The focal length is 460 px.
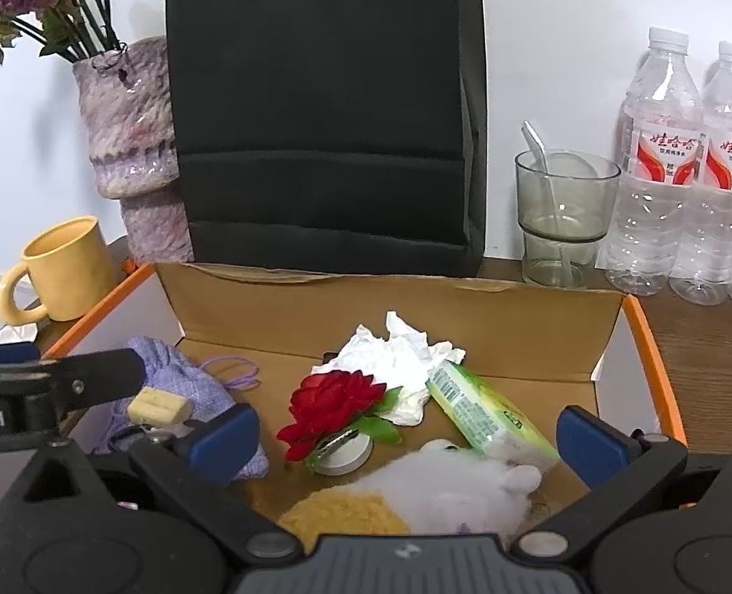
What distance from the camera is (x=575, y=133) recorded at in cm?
35.3

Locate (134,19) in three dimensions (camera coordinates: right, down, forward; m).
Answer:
(-0.288, -0.330, 0.433)

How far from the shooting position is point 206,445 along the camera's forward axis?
4.02 inches

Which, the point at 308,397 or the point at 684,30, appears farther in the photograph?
the point at 684,30

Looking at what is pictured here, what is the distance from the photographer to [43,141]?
600 mm

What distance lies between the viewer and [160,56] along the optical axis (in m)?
0.358

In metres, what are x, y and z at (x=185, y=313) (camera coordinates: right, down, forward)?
(-0.140, 0.012, 0.340)

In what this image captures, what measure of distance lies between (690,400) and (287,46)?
36.9 centimetres

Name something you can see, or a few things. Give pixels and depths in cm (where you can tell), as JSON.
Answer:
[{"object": "black paper bag", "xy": [328, 88], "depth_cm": 29.6}, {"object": "lilac knitted pouch", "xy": [185, 380], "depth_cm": 24.6}, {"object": "green packet", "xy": [482, 411], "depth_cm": 20.0}, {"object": "orange-edged cardboard box", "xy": [396, 311], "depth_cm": 28.0}, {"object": "yellow block", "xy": [157, 406], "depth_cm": 22.5}, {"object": "glass", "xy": [563, 218]}]

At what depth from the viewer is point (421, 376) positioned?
254 mm

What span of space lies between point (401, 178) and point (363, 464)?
185 mm

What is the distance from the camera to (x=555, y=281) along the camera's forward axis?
14.02 inches

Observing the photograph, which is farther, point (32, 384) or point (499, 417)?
point (499, 417)

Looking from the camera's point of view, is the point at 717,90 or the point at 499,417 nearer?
the point at 499,417

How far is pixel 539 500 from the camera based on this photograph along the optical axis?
0.208 meters

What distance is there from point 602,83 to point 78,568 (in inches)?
16.56

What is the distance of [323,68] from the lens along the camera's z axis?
289 millimetres

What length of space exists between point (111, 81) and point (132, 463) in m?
0.397
